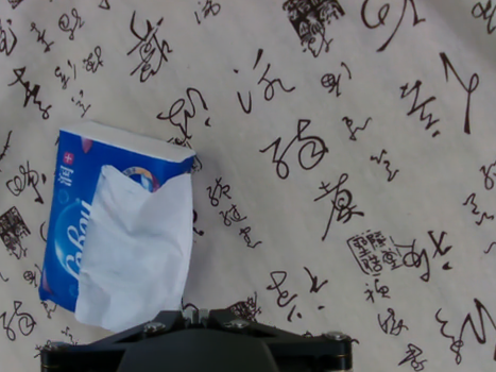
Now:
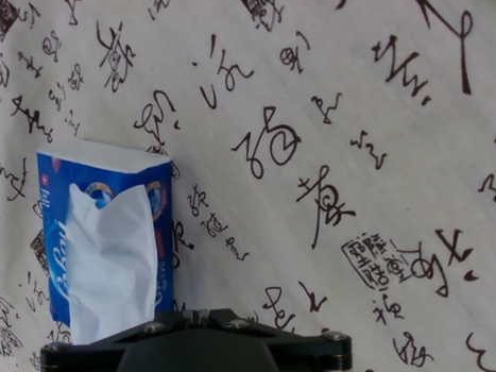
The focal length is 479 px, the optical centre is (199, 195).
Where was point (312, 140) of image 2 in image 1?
[338, 152]
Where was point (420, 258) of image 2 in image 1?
[411, 252]
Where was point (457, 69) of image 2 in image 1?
[463, 114]
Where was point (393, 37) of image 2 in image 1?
[418, 82]
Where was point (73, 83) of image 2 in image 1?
[90, 64]
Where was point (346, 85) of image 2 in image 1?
[376, 112]
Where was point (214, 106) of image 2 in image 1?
[248, 111]
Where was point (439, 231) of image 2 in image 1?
[430, 231]
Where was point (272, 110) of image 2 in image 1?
[307, 122]
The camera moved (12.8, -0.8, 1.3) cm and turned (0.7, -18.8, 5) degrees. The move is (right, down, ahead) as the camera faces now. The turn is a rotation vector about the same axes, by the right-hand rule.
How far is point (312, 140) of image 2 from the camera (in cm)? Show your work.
Match in image 1: (338, 152)
Lens distortion: small
Corrected for the turn = (338, 152) rotated by (-0.7, 18.8, -5) degrees = (528, 129)
Shift in x = 528 - 312 = 216 px
Pixels from centre = 528 - 199 = 329 px
Depth = (focal length × move right - pixels from centre × move ahead) / shift = (479 × 12.8 - 329 × 1.3) / 216 = (6131.2 - 427.7) / 216 = 5703.5 / 216 = 26.4 cm
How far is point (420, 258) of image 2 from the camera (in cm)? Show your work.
Match in image 1: (411, 252)
Lens distortion: small
Corrected for the turn = (411, 252) rotated by (-0.7, 18.8, -5) degrees = (647, 241)
Shift in x = 647 - 420 = 227 px
Pixels from centre = 647 - 199 = 448 px
Depth = (focal length × move right - pixels from centre × move ahead) / shift = (479 × 12.8 - 448 × 1.3) / 227 = (6131.2 - 582.4) / 227 = 5548.8 / 227 = 24.4 cm
